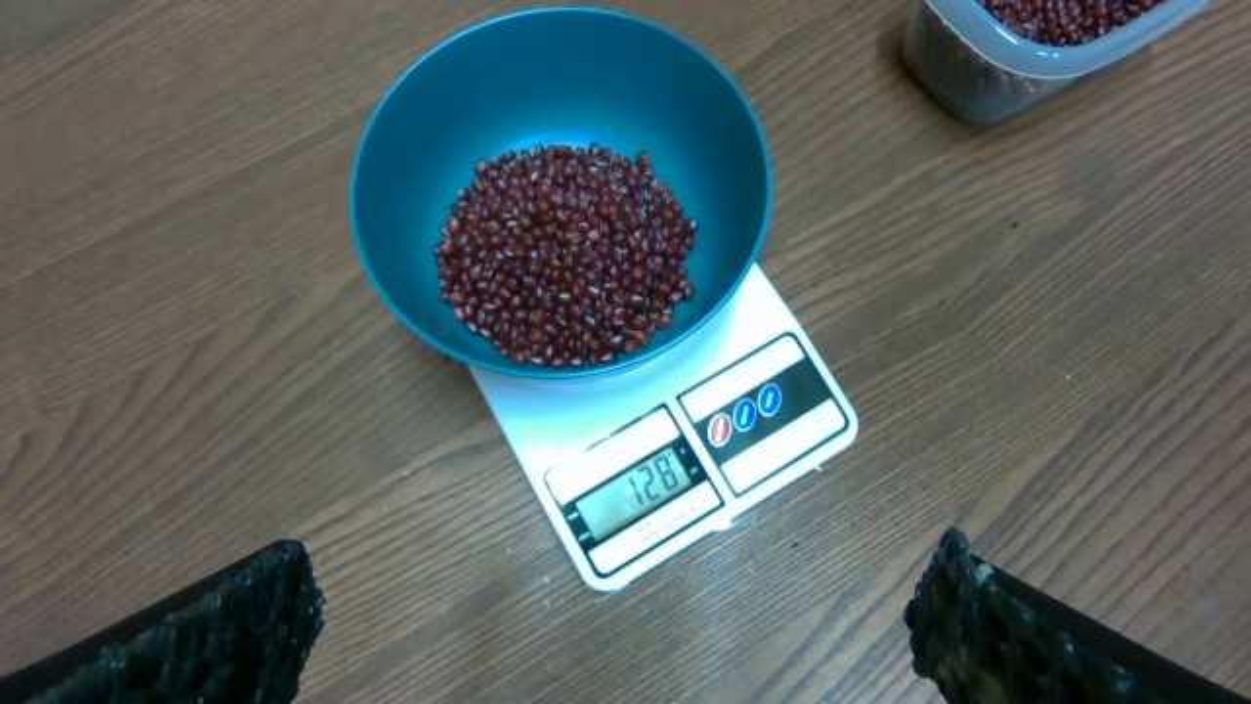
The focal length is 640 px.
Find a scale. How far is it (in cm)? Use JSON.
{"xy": [657, 446], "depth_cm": 30.2}
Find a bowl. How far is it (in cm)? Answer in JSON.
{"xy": [554, 75], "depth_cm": 30.2}
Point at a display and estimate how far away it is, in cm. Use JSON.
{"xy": [646, 487], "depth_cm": 29.8}
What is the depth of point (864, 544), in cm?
30.6
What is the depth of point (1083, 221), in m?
0.357
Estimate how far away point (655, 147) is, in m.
0.317
